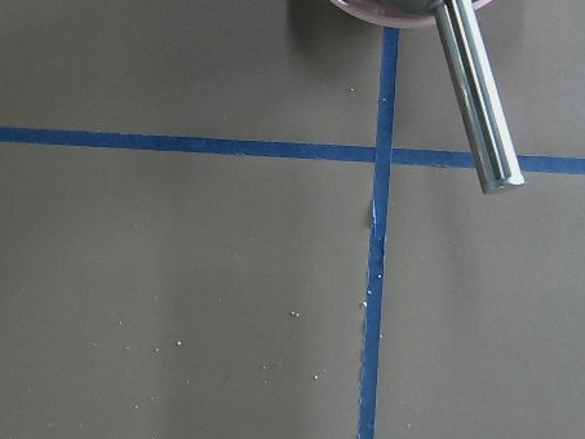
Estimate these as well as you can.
depth at the spot at pixel (78, 101) (millimetres) = 400
the spot at pixel (41, 385)–the spot at pixel (38, 402) distance (millimetres) = 11
the spot at pixel (38, 402) camera distance (millimetres) = 410
the spot at pixel (368, 185) distance to camera (millimetres) = 376
camera range to the spot at pixel (364, 354) (millimetres) = 381
dist the spot at pixel (368, 185) to the spot at pixel (566, 276) (millimetres) = 135
the spot at pixel (41, 385) depth from viewpoint (millimetres) = 410
